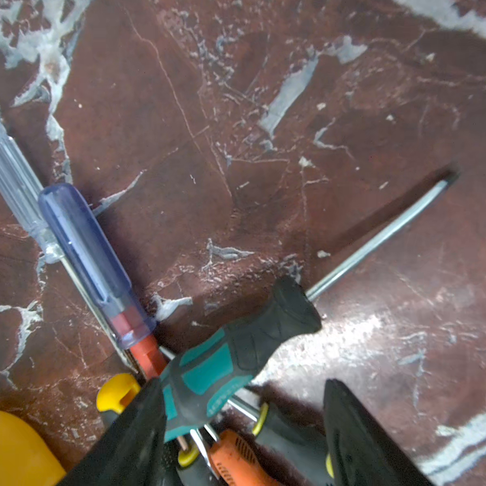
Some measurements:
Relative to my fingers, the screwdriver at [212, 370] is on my left.
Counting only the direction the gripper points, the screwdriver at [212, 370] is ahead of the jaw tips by 1.8 cm.
